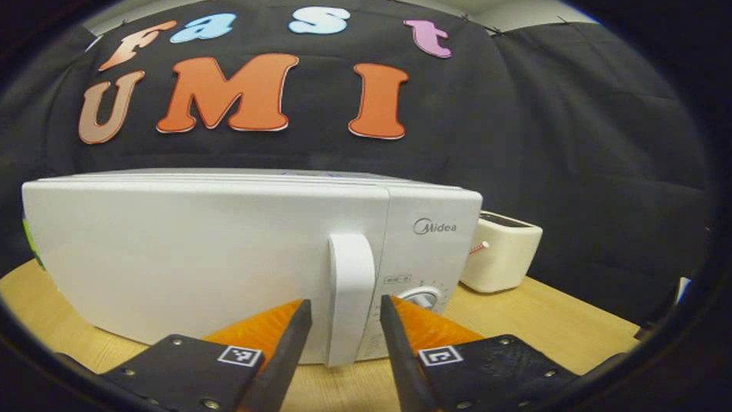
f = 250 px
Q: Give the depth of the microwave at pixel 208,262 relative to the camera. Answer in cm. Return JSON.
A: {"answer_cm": 11.9}
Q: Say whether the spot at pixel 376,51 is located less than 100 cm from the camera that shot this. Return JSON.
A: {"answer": true}
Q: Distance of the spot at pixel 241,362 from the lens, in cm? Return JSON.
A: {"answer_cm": 5.8}
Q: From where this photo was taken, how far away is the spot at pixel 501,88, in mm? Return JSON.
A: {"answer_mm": 562}
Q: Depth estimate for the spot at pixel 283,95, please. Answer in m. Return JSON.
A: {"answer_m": 0.512}
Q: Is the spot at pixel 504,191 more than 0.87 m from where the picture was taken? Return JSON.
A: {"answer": false}
